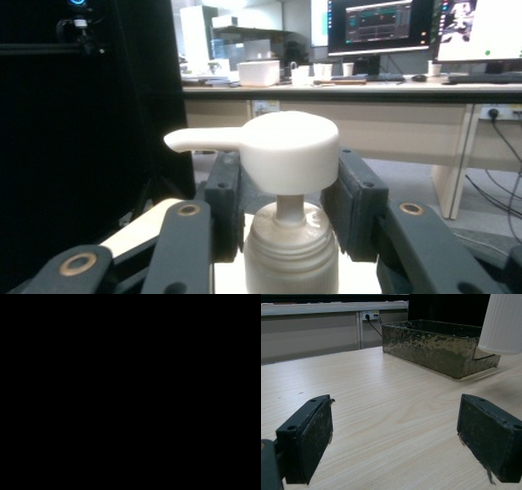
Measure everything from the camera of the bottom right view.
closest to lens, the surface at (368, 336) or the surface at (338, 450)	the surface at (338, 450)
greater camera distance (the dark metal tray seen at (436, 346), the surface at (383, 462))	the dark metal tray seen at (436, 346)
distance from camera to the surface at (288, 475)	7 cm
